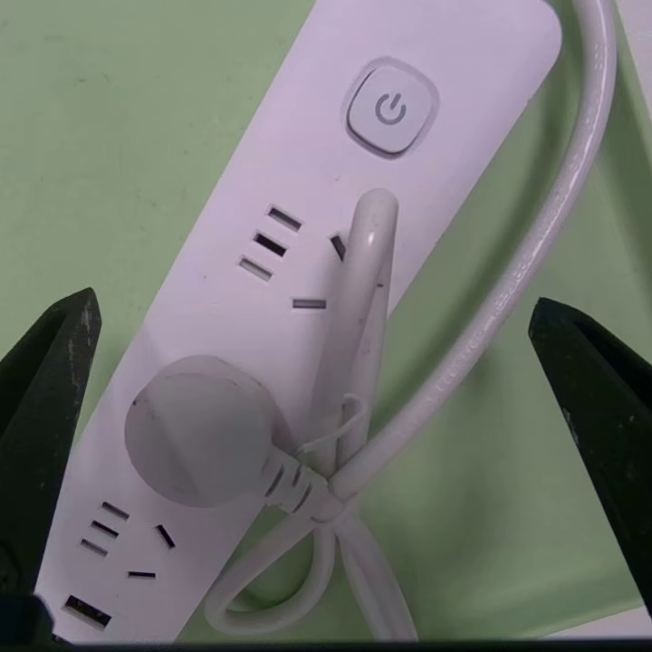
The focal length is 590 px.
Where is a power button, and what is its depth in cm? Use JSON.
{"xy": [390, 107], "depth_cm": 11.7}
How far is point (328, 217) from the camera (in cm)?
12.6
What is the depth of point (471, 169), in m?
0.121
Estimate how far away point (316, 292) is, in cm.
13.0
